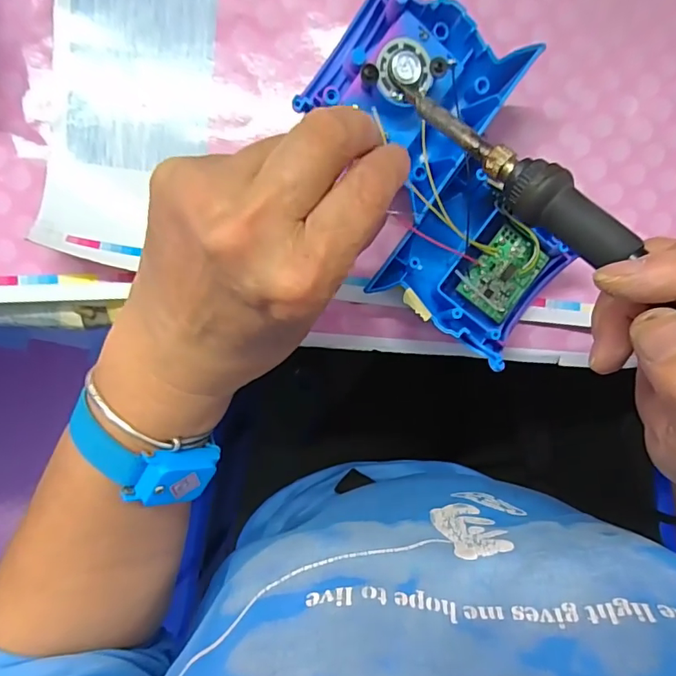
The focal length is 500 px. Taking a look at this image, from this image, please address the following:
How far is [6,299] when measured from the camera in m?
0.281

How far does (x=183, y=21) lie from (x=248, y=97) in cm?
4.7

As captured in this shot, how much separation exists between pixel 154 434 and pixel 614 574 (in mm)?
227

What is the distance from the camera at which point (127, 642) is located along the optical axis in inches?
10.53

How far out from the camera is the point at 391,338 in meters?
0.281

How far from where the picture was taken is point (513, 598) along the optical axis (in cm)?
21.4

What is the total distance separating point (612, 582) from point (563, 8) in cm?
29.5

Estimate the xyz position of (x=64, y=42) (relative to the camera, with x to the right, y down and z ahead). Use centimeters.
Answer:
(-13.4, -14.3, 27.9)

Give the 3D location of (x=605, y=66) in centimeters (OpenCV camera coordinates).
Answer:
(14.4, -14.3, 27.3)

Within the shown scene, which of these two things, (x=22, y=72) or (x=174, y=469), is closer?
(x=174, y=469)

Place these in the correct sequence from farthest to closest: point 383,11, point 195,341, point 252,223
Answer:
1. point 383,11
2. point 195,341
3. point 252,223

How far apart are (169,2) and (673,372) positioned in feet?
0.949

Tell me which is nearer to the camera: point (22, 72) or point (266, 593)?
point (266, 593)

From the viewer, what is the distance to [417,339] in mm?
280

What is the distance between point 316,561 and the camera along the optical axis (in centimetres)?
23.1

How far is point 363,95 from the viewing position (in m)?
0.251

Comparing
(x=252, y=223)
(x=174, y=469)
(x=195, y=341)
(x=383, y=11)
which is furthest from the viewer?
(x=383, y=11)

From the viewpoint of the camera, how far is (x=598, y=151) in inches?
10.74

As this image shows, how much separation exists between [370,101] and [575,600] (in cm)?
25.5

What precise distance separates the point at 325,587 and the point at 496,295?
168 mm

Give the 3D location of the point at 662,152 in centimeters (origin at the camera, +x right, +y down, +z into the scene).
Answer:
(17.9, -10.1, 27.2)

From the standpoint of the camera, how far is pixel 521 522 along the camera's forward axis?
28.3 cm

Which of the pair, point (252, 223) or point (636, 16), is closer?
point (252, 223)
